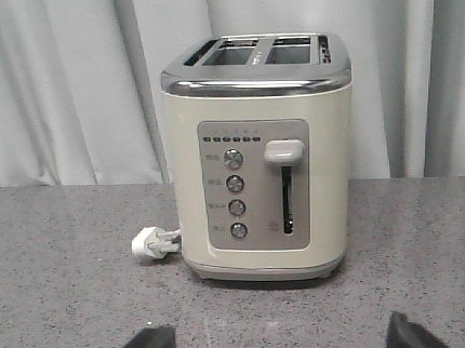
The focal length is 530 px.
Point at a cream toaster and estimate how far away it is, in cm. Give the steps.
Position in the image: (255, 112)
Edges: (168, 156), (347, 156)
Size in the image = 347 - 168 = 179 px
Actual size: about 14.1 cm
Depth = focal length * actual size / size in the image = 530 * 14.1 / 179 = 41.7 cm
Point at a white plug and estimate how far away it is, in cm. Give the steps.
Position in the image: (151, 243)
Edges: (132, 243), (173, 243)
Size in the image = 173 - 132 = 41 px
Actual size: about 3.8 cm
Depth = focal length * actual size / size in the image = 530 * 3.8 / 41 = 49.1 cm
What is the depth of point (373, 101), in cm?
63.9
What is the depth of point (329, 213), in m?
0.429
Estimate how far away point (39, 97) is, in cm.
64.8
